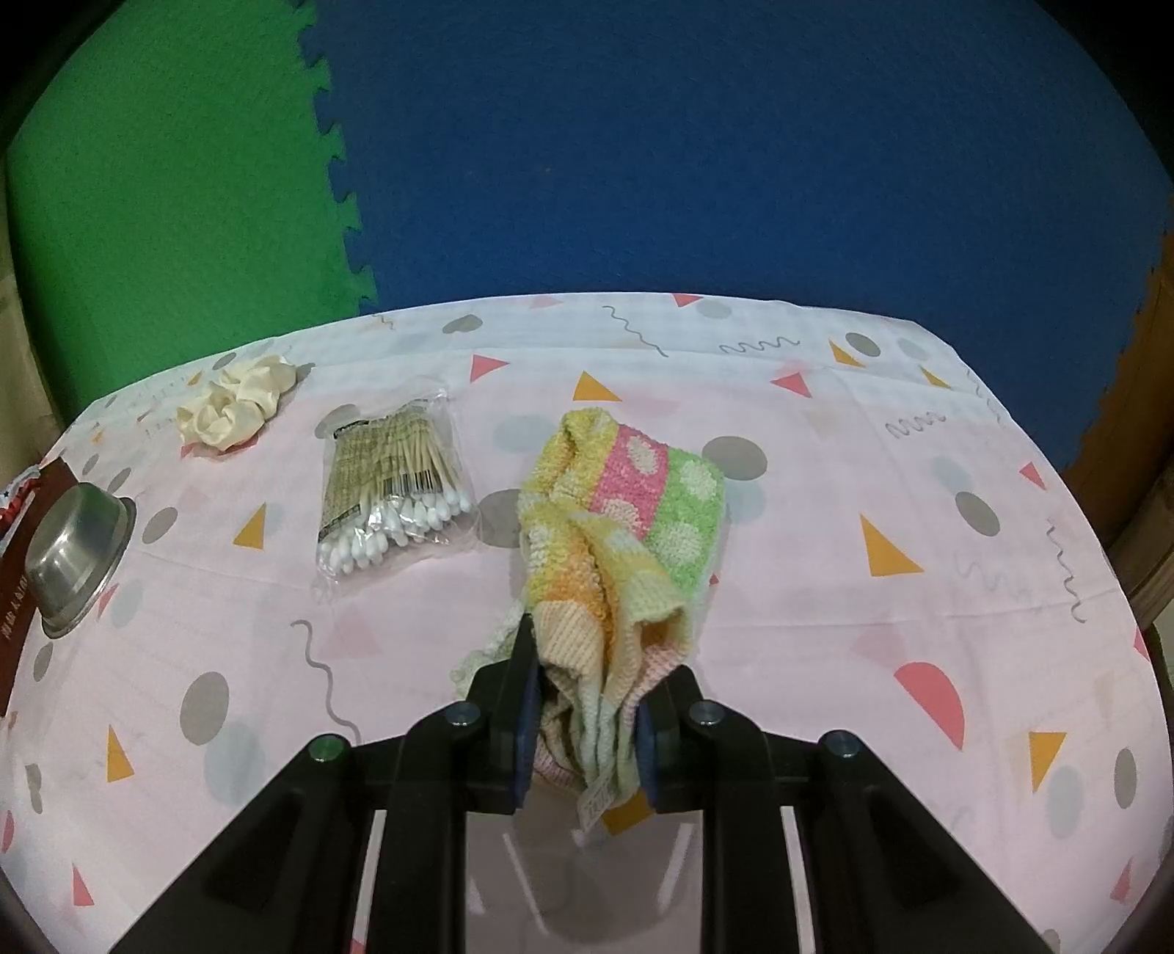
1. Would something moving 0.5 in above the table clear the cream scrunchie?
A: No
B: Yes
A: No
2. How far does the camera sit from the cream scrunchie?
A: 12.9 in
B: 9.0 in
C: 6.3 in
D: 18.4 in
B: 9.0 in
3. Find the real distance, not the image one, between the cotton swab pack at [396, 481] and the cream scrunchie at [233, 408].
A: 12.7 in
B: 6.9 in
B: 6.9 in
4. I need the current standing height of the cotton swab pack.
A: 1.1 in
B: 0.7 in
B: 0.7 in
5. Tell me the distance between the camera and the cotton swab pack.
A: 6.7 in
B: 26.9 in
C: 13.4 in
A: 6.7 in
